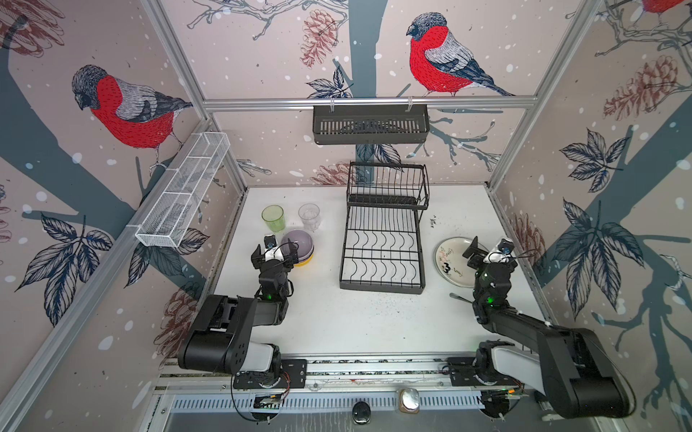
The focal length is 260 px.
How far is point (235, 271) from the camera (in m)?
0.96
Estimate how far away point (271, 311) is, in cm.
63.4
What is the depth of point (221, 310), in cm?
50.7
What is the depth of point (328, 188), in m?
1.26
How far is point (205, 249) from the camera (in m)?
0.98
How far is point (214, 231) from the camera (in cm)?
113.3
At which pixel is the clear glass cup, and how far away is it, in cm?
(309, 214), 109.1 cm
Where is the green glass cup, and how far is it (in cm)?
(273, 215), 101.9 cm
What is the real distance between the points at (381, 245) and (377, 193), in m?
0.26
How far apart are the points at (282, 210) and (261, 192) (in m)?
0.28
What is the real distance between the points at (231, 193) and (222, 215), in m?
0.11
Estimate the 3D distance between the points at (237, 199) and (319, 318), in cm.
72.2
